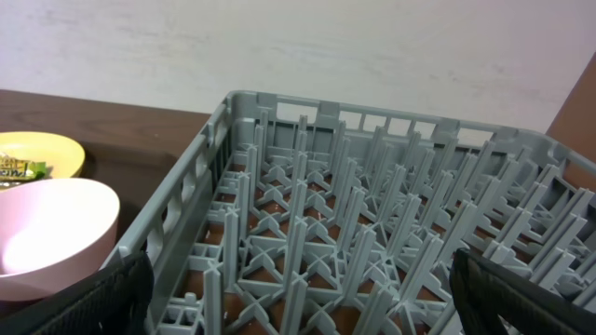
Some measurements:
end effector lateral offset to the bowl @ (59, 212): Left: 23cm
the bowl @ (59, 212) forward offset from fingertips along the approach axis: 17cm
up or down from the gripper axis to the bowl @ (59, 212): Down
